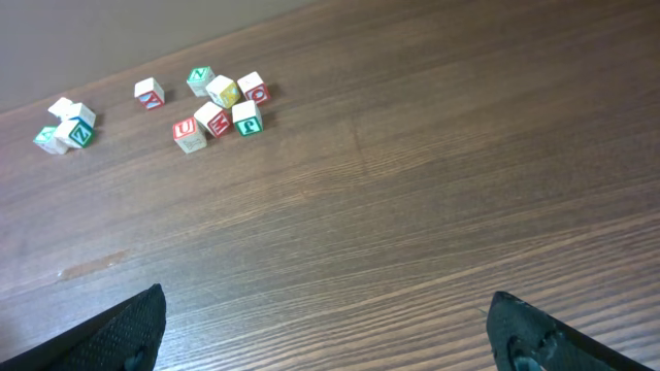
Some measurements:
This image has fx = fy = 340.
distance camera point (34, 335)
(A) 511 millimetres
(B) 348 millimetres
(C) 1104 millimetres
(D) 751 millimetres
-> B
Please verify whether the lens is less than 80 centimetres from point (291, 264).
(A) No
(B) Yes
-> B
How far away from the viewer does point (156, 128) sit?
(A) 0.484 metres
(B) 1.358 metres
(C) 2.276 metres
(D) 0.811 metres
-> A
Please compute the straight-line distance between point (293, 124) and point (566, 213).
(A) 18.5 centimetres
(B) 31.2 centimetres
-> B
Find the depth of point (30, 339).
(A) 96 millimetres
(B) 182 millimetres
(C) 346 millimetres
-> C
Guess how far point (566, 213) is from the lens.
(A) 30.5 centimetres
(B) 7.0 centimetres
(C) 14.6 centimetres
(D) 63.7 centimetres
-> A
